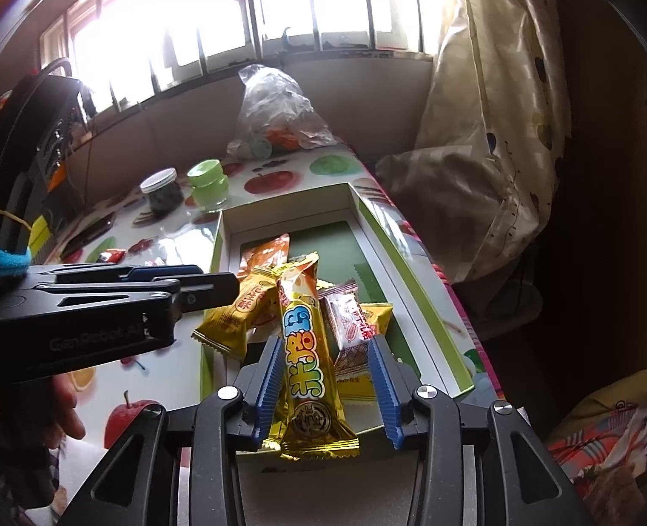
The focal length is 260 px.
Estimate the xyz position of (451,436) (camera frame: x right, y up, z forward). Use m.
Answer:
(0.035, -0.046, 0.053)

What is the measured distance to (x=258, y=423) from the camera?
0.222 feet

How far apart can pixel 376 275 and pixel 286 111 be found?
1.211ft

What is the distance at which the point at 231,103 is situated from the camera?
0.53 metres

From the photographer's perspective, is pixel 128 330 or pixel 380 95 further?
pixel 380 95

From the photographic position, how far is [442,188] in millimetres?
510

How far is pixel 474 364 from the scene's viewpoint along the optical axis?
0.15 metres

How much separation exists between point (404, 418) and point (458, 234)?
1.711ft

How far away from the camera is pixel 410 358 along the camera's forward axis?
0.16 meters

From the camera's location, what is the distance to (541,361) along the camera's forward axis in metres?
0.58

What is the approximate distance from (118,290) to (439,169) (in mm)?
582

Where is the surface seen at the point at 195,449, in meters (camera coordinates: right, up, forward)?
(-0.033, -0.047, 0.048)

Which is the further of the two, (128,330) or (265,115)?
(265,115)

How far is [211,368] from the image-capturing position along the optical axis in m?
0.15

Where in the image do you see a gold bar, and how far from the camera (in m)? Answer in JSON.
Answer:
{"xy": [308, 355], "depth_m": 0.122}

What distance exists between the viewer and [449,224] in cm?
51.4

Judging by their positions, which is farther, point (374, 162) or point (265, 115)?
point (374, 162)

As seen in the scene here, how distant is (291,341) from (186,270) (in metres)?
0.09
